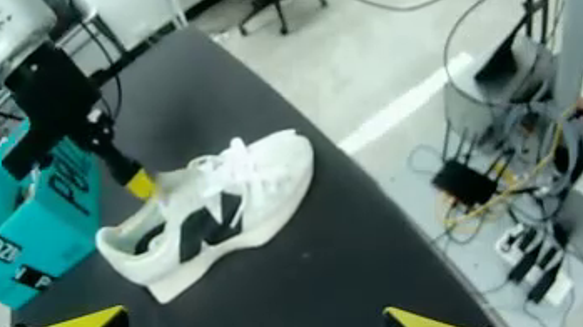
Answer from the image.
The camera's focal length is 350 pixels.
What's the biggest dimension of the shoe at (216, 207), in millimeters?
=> About 274 mm.
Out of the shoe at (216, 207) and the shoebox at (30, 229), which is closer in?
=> The shoe is closer to the camera.
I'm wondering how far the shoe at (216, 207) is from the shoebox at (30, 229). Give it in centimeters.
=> Around 33.7 cm.
